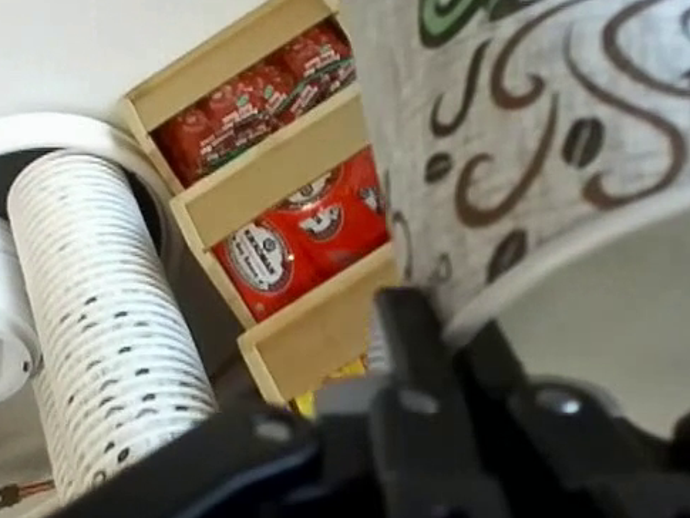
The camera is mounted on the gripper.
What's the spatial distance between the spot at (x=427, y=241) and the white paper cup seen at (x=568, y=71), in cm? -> 3.2 cm.
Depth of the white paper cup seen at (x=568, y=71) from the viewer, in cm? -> 15.0 cm.
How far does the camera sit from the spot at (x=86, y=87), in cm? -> 70.7 cm.
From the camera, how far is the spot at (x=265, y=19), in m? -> 0.712 m.
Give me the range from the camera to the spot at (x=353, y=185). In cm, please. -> 62.9 cm.
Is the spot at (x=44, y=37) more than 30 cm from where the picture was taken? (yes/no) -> Yes.
